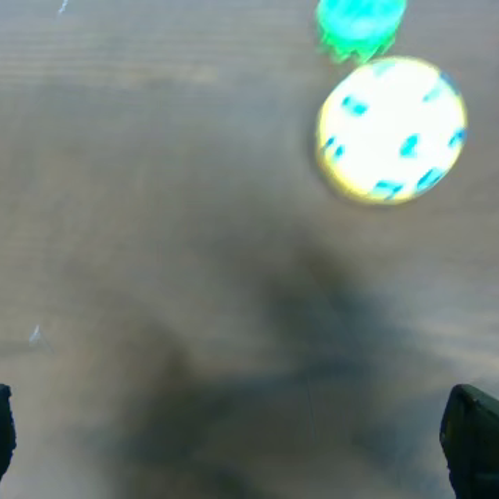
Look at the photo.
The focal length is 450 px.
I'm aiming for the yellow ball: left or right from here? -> Right.
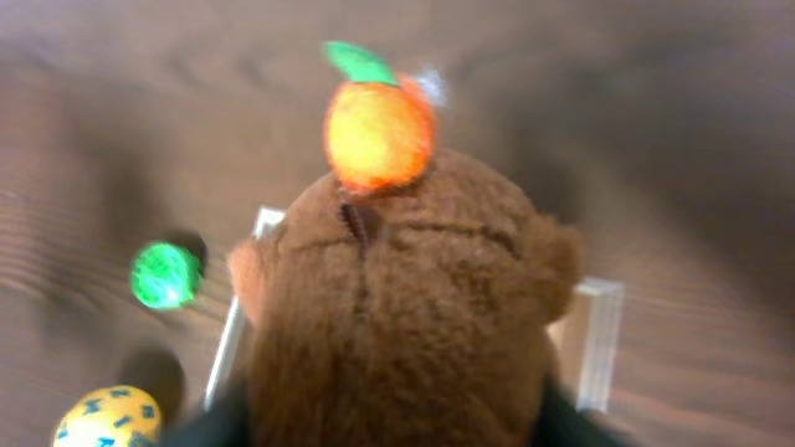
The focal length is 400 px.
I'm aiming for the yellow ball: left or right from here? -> Left.
